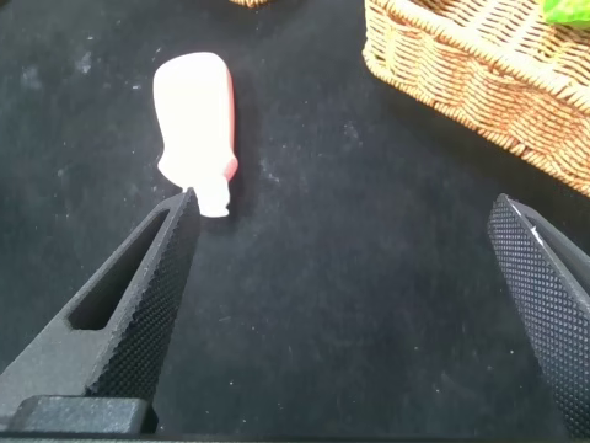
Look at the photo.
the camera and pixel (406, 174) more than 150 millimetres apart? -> yep
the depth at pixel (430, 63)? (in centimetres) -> 23
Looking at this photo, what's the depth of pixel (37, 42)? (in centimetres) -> 37
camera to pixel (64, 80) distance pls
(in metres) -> 0.34
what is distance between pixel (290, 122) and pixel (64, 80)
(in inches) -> 8
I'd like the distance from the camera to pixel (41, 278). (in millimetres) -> 282
